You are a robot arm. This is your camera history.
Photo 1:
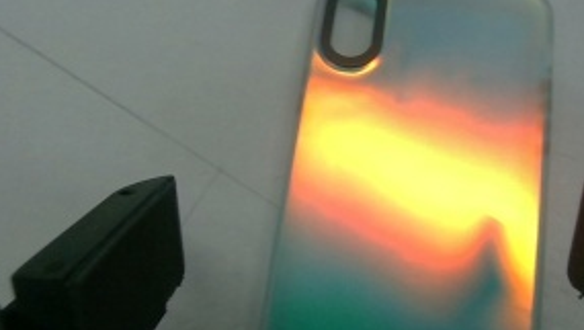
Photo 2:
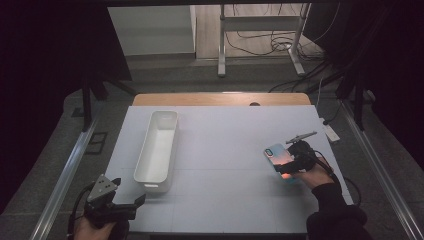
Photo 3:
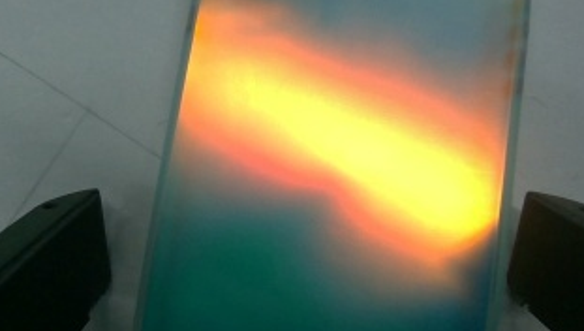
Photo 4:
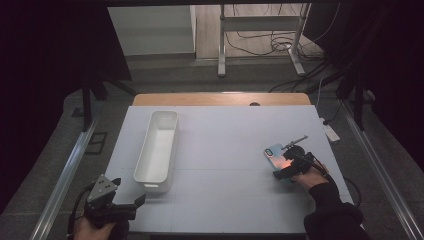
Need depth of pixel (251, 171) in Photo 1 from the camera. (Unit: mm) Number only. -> 144
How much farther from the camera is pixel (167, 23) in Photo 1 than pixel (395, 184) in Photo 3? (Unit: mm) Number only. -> 75
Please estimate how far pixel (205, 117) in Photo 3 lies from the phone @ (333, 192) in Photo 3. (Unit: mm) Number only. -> 32
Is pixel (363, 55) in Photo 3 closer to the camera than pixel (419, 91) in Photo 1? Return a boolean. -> True
